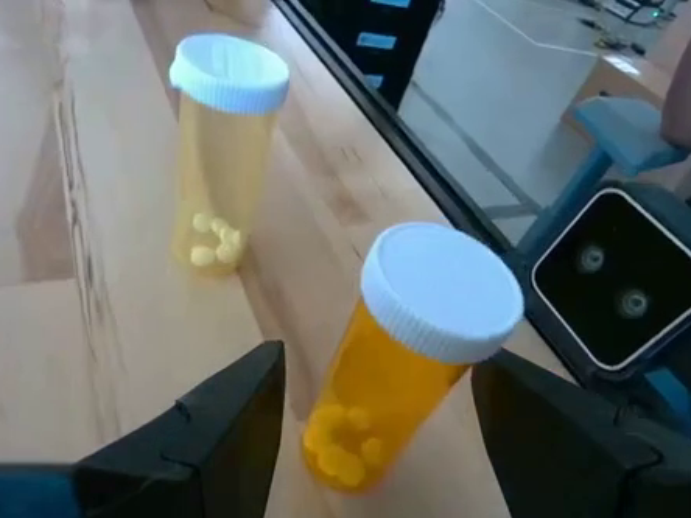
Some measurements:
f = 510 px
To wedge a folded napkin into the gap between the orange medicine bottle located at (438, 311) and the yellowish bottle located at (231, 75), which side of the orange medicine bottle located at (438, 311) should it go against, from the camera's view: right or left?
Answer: left
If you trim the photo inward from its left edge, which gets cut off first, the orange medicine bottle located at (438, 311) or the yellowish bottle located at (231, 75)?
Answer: the yellowish bottle
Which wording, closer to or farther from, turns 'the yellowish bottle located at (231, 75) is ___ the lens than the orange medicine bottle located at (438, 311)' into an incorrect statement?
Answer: closer to
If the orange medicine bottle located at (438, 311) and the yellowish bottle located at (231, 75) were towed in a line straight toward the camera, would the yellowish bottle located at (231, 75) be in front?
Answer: no
